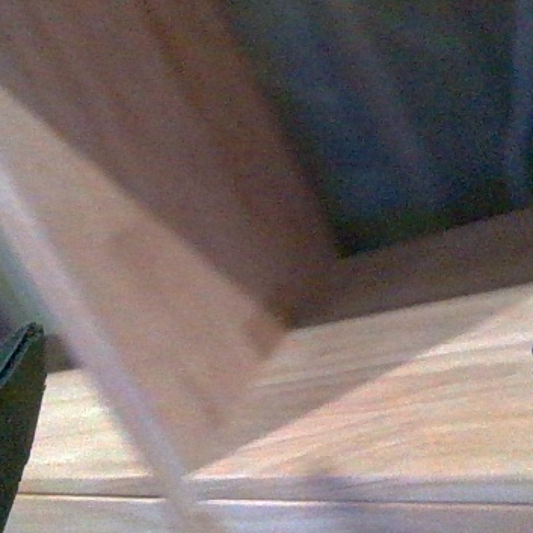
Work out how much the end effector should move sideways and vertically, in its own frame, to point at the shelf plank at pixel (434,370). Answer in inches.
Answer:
The alignment correction needed for the shelf plank at pixel (434,370) in the end effector's frame is 4.8 in right and 8.8 in down.
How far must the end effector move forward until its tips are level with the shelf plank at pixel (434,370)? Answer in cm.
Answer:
21.7 cm in the pointing direction.
